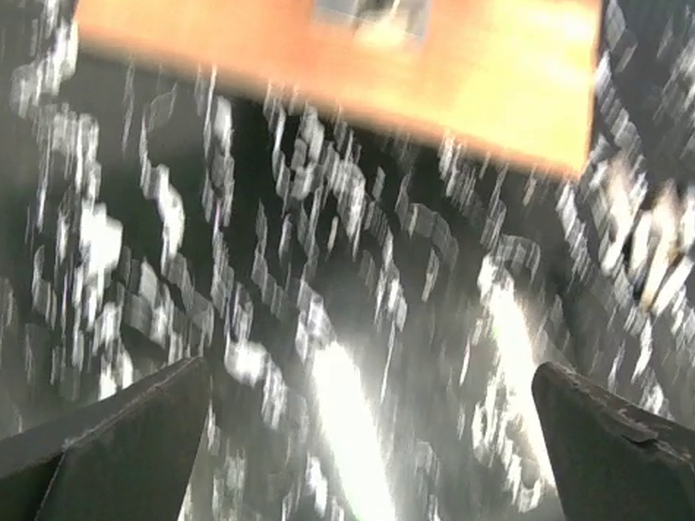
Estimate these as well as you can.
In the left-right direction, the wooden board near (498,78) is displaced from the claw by 10.7 cm to the right.
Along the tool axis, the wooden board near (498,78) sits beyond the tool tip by 39.7 cm.
